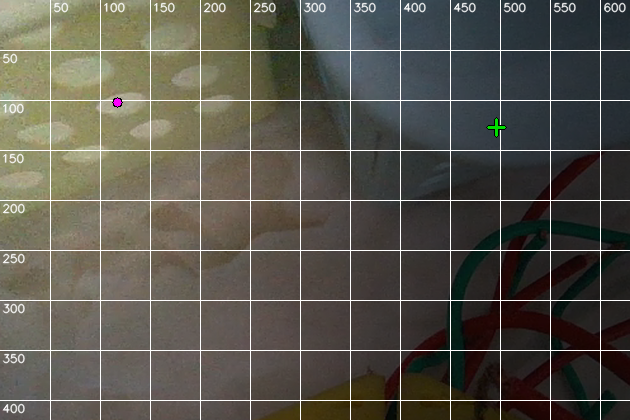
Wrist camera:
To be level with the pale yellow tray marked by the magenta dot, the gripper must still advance 2.3 centimeters.
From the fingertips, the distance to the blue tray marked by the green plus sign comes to 6.3 centimeters.
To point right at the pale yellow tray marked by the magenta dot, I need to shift 5.1 centimeters left and 5.1 centimeters up.
